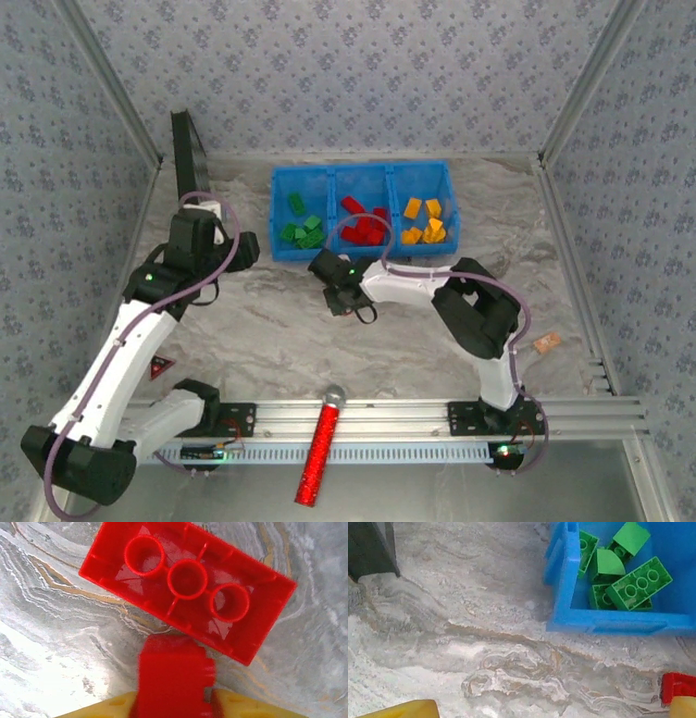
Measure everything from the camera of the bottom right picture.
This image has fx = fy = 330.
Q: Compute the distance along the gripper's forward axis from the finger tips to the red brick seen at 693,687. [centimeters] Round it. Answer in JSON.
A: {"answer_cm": 19}
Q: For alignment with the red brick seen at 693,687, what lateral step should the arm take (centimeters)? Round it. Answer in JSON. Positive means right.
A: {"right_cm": 15}
